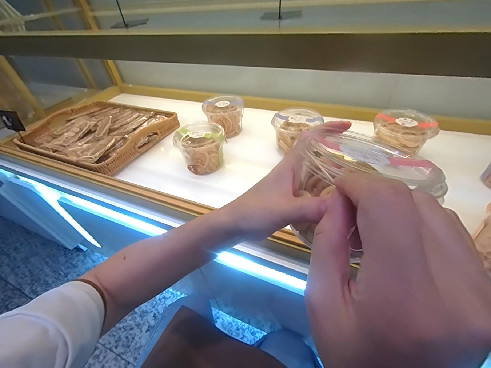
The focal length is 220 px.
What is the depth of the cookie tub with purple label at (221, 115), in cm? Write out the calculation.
Endpoints: (227, 95), (227, 138)
Real size ≈ 12.6 cm
Apparent size = 138 - 95 = 43 px
Depth = focal length × real size / apparent size = 220 × 12.6 / 43 = 64.5 cm
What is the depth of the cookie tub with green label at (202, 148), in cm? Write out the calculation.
Endpoints: (198, 122), (198, 174)
Real size ≈ 12.6 cm
Apparent size = 174 - 122 = 52 px
Depth = focal length × real size / apparent size = 220 × 12.6 / 52 = 53.3 cm
